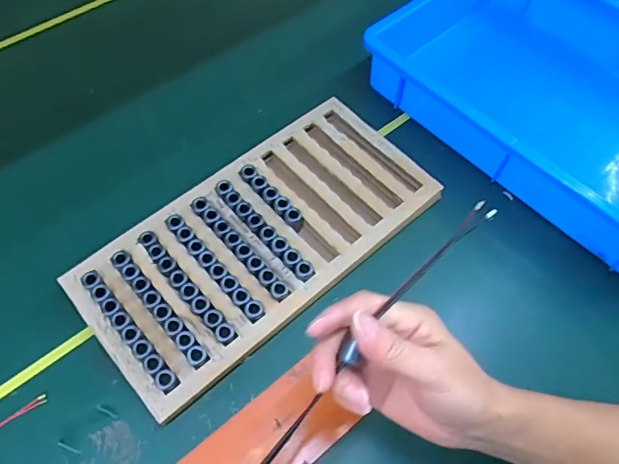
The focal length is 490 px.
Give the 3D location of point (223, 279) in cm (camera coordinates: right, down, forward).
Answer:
(-8.1, 4.4, 46.0)

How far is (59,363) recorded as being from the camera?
0.441 m

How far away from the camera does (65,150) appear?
0.704 metres

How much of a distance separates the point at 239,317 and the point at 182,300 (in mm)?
55

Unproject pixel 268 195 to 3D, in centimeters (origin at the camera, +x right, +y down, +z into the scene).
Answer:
(-4.2, -3.8, 50.3)

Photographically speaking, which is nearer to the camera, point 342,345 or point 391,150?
point 342,345

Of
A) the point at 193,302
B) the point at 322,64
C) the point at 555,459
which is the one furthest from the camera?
the point at 322,64

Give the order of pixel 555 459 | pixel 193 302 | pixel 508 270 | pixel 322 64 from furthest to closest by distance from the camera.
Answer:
pixel 322 64 > pixel 508 270 > pixel 193 302 > pixel 555 459

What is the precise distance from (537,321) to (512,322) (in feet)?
0.078

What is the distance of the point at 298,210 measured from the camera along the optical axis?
494mm

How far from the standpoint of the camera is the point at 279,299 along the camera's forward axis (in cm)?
45.8

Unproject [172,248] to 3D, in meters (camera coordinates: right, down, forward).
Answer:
(-0.133, 0.016, 0.475)

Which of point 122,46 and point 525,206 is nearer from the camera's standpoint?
point 525,206

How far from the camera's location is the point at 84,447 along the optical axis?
0.415 meters

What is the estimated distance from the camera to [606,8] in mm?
575

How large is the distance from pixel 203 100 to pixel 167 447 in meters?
0.493

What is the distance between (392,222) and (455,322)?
0.388 ft

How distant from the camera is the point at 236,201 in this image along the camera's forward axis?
0.501 metres

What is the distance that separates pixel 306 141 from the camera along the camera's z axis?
1.785ft

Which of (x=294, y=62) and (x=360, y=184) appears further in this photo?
(x=294, y=62)

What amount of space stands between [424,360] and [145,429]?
0.842ft

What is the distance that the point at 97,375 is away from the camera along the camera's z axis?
1.444 feet

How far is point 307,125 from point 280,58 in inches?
7.94
